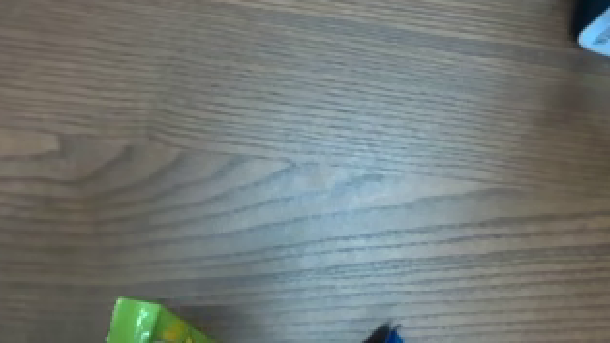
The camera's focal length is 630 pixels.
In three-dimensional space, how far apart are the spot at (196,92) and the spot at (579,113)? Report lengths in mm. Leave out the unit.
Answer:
246
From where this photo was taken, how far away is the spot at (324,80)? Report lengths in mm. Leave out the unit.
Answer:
387
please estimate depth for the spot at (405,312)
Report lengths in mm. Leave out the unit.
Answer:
378
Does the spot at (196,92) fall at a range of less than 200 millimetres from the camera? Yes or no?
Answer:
No.
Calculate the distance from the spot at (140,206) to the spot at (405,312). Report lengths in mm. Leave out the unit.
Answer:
170
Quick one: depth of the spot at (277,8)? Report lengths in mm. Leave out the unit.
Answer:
388
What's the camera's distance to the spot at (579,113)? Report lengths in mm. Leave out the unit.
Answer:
408
